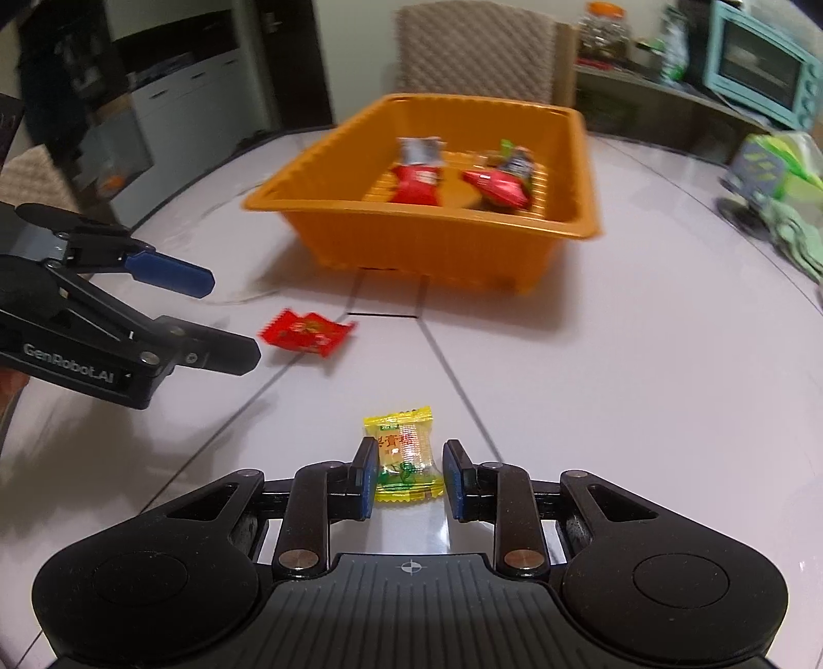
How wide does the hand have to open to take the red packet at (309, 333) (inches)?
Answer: 1
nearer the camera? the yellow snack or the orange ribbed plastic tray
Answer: yellow snack
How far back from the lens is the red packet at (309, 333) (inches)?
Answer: 8
